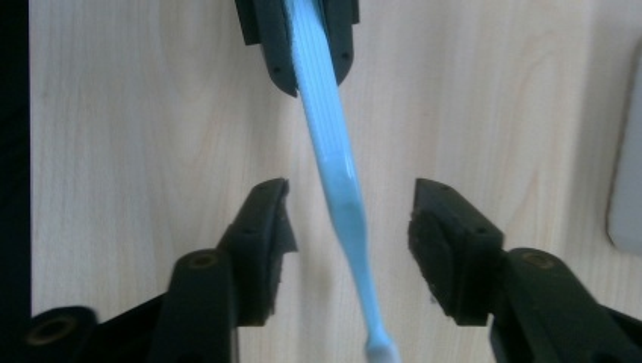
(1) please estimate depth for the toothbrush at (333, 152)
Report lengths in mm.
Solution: 92
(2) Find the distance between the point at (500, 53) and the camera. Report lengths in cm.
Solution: 19.3
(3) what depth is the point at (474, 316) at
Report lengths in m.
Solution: 0.072
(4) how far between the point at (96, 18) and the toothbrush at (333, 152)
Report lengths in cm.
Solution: 12.6
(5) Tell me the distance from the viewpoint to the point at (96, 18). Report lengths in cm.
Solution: 14.0
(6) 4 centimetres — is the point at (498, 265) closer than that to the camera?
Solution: nope
